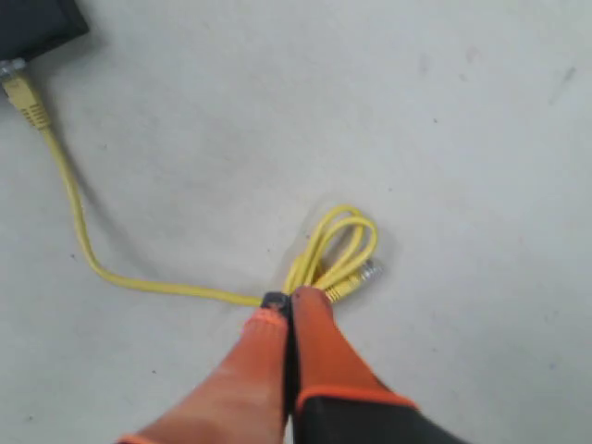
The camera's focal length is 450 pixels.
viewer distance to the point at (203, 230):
0.257 metres.
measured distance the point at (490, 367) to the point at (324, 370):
0.252 metres.
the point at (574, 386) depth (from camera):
0.297 metres.
